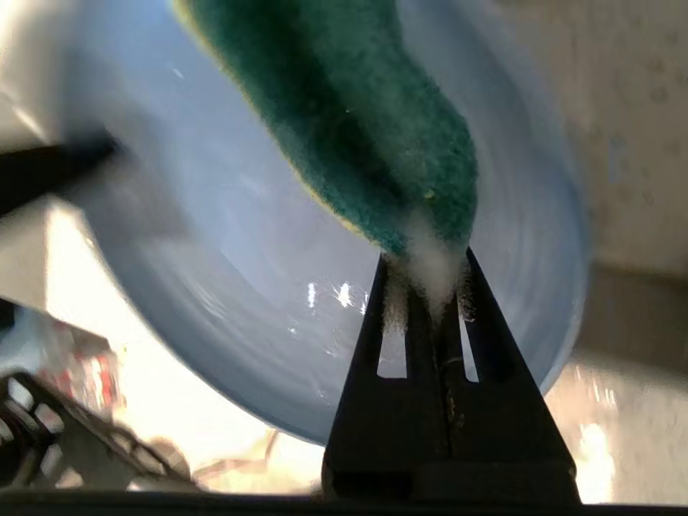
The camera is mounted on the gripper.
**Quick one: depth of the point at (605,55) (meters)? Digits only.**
0.359

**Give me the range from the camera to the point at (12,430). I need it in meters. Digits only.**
0.496

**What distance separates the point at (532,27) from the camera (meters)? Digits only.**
0.381

